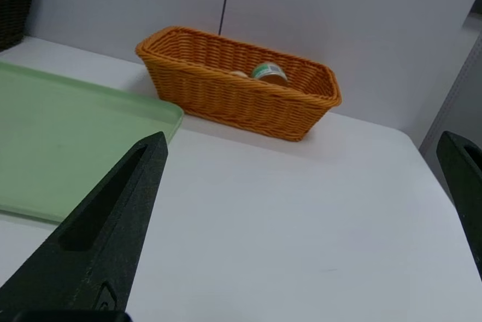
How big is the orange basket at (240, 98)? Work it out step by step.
Real span ≈ 26.6 cm
Opposite edges: (138, 56), (330, 109)
Span in the image = √((330 − 138)² + (109 − 56)²) = 199 px
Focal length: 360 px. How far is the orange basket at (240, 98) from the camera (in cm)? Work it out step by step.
Depth = focal length × real span / span in the image = 360 × 26.6 / 199 = 48.1 cm
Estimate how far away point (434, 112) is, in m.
0.715
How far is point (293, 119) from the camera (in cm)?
51.1
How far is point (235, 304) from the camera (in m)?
0.279
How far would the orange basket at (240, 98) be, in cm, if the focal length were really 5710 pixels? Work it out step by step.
Depth = focal length × real span / span in the image = 5710 × 26.6 / 199 = 763.2 cm
